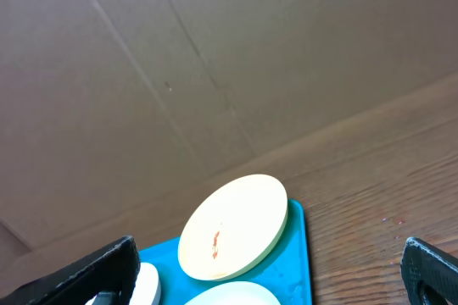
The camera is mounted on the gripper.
best vertical move in the frame to get closer to the tray seen at (282, 274): down
Sideways direction for the white plate seen at (234, 227) to reach alignment with the gripper, in image terms: right.
Going from the white plate seen at (234, 227) to the tray seen at (282, 274) in camera left/right, up/down and forward/back terms: 2.7 inches to the right, 1.0 inches down and 4.3 inches back.
